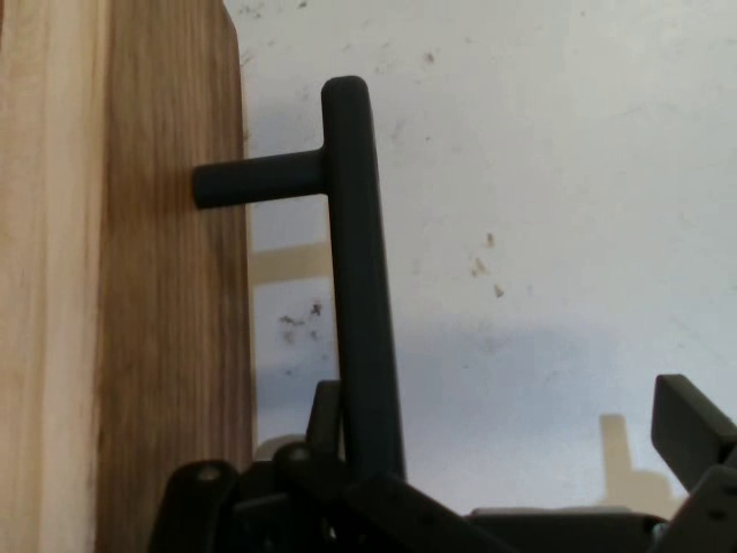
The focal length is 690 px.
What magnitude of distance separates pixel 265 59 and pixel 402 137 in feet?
0.246

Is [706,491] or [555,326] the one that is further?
[555,326]

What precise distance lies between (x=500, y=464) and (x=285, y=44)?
19.8 centimetres

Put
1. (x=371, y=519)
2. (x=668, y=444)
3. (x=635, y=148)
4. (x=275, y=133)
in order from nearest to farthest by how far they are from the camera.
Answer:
(x=371, y=519)
(x=668, y=444)
(x=635, y=148)
(x=275, y=133)

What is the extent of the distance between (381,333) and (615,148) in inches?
5.50

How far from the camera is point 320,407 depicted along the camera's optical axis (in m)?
0.164

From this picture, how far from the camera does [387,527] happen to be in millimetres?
101

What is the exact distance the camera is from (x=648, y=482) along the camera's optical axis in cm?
22.7

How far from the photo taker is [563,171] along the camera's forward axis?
0.873ft

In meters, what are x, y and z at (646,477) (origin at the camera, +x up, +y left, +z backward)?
(-0.065, -0.090, -0.227)

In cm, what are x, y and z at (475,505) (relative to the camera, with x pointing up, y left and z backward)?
(-7.7, -3.5, -23.4)

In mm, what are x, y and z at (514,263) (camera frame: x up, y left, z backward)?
(5, -54, -258)

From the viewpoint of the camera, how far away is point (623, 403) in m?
0.236

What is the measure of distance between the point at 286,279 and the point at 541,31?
145 mm

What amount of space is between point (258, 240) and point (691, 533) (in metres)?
0.209

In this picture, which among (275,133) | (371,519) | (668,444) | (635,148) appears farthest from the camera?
(275,133)

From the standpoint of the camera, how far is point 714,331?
238 mm

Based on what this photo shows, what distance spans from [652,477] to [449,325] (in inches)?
3.25

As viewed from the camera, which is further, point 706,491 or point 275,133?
point 275,133

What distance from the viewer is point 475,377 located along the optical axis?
247 millimetres

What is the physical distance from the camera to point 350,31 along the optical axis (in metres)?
0.304

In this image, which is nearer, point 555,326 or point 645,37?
point 555,326

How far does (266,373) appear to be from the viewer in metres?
0.261
